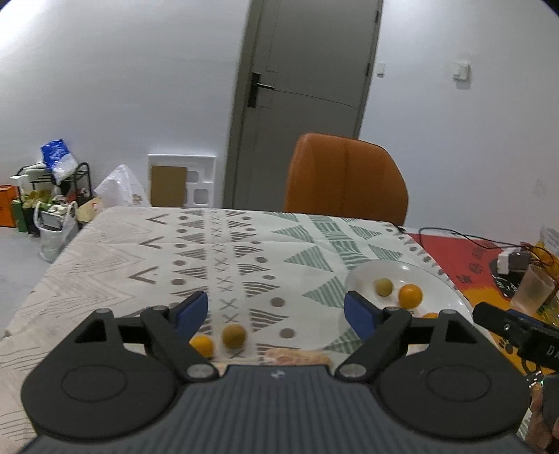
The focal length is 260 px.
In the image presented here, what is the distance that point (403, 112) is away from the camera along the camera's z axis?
1214 mm

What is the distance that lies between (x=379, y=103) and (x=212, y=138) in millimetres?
1094

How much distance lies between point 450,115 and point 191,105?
142.1 cm

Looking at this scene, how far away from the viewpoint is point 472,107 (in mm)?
751

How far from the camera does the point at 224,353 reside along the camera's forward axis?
0.25 m

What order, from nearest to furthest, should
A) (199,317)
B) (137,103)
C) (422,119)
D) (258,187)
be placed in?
1. (199,317)
2. (422,119)
3. (137,103)
4. (258,187)

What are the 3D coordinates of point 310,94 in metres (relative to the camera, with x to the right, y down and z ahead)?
(0.217, -0.894, 1.497)

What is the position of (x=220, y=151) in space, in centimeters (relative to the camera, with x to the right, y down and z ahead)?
(-36.4, -52.3, 158.5)

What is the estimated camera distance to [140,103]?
131.2cm

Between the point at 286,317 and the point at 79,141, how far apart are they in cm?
184.1

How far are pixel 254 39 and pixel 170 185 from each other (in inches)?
42.16

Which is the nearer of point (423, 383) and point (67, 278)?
point (423, 383)

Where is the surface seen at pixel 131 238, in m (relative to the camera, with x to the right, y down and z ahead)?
(-0.242, 0.009, 0.386)

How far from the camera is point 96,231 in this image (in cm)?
38.5

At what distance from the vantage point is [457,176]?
900 mm

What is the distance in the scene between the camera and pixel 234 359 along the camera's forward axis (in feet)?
0.79

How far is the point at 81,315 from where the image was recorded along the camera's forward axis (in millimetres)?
230

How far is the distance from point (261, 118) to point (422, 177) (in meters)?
1.01

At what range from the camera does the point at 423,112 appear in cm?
105.9

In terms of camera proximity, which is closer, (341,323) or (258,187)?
(341,323)

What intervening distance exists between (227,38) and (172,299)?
5.156ft

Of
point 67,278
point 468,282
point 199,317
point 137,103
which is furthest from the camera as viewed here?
point 137,103

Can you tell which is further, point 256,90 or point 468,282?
point 256,90
